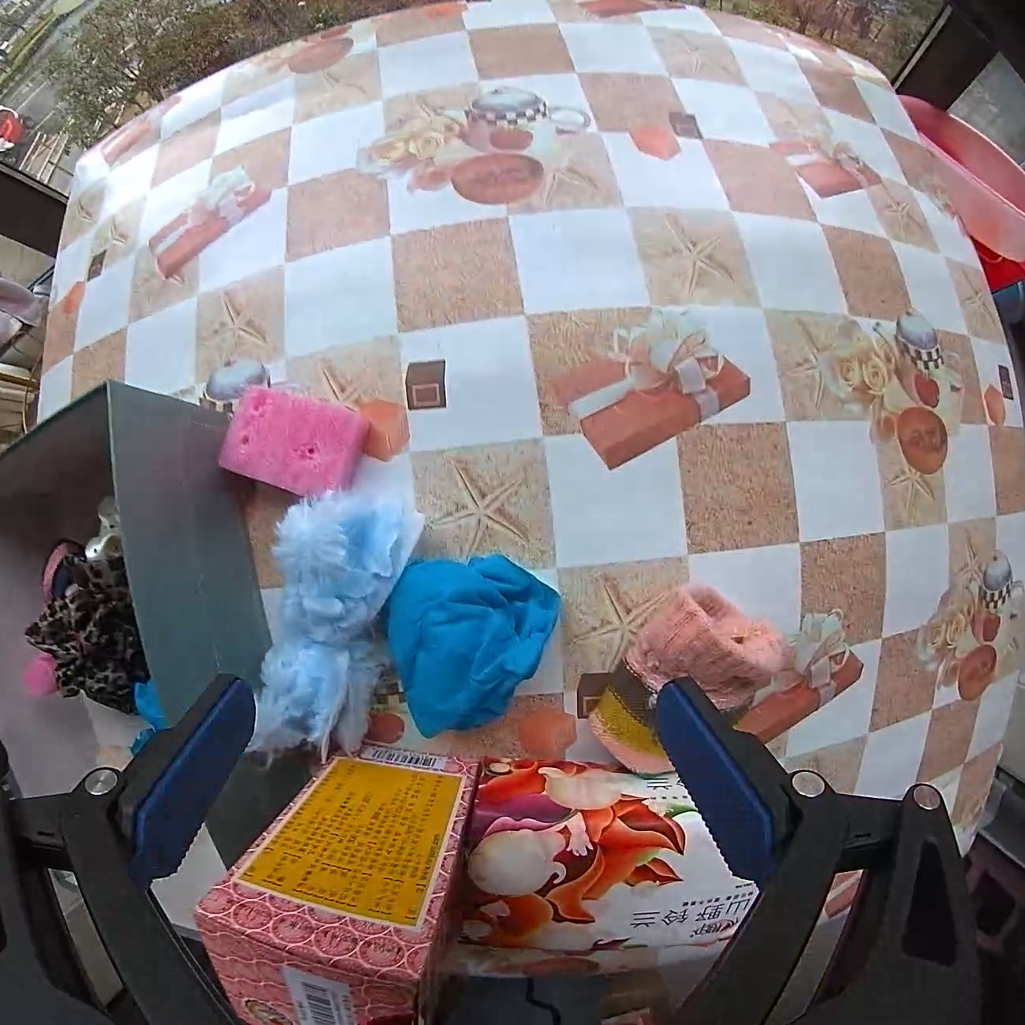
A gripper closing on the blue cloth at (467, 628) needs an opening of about 0.069 meters.
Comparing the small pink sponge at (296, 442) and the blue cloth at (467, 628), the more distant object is the small pink sponge.
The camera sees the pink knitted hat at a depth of 0.170 meters.
